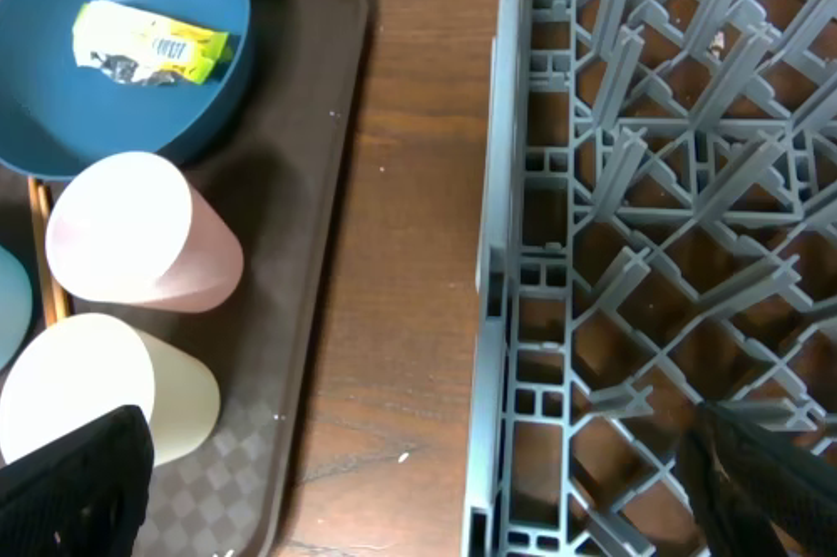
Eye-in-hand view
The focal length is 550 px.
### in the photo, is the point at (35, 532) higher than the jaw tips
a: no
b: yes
a

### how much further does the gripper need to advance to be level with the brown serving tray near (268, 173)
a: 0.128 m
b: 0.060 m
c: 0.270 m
c

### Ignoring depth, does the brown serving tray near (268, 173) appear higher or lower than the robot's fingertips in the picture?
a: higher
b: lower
a

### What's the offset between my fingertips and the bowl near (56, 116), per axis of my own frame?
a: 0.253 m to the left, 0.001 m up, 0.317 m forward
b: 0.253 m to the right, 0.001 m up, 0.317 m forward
a

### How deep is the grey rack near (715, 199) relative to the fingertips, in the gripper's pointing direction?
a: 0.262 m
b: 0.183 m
b

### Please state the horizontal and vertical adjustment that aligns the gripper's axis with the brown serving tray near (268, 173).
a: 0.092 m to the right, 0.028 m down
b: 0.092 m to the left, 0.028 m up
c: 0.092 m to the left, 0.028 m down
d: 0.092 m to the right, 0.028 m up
c

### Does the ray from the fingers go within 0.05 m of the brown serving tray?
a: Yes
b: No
b

